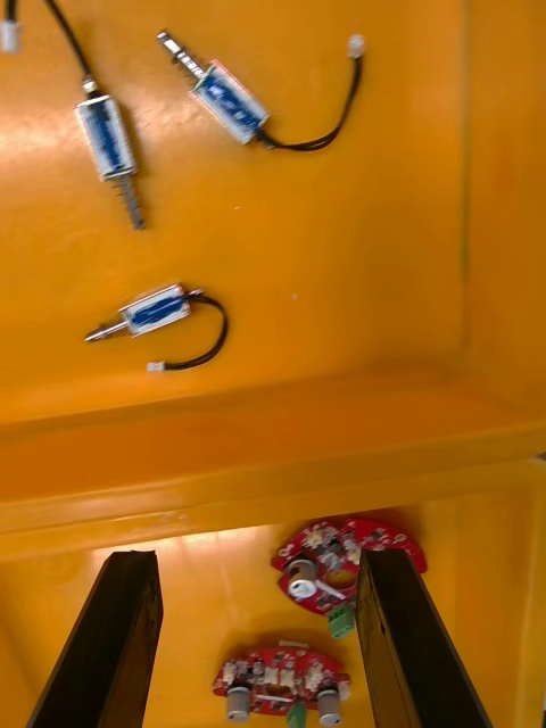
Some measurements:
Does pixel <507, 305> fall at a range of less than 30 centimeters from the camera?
yes
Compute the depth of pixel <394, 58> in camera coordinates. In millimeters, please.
188 millimeters
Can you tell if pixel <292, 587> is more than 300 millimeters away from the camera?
no
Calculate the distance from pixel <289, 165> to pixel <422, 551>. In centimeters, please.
22.8 centimeters
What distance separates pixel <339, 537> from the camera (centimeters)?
25.9 centimeters
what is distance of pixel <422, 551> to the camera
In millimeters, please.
264 millimeters
